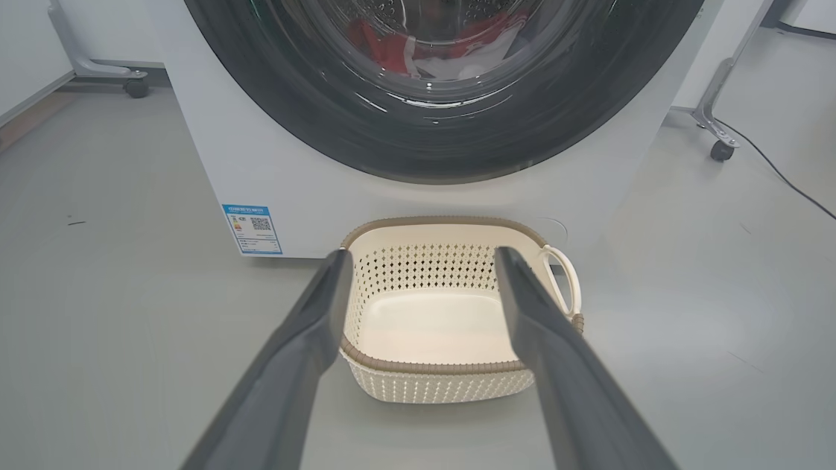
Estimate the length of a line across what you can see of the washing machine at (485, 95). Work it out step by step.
Physical span ≈ 52.8 cm
Edges: (176, 95), (674, 95)
Span in the image = 674 − 176 = 498 px
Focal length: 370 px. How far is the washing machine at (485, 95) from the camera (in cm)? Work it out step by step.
Distance = focal length × physical span ÷ span in the image = 370 × 52.8 ÷ 498 = 39.2 cm
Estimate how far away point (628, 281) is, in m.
0.628
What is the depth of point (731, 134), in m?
1.010
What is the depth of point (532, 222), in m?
0.520
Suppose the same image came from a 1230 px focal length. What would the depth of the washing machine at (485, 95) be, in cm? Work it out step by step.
Distance = focal length × physical span ÷ span in the image = 1230 × 52.8 ÷ 498 = 130.4 cm
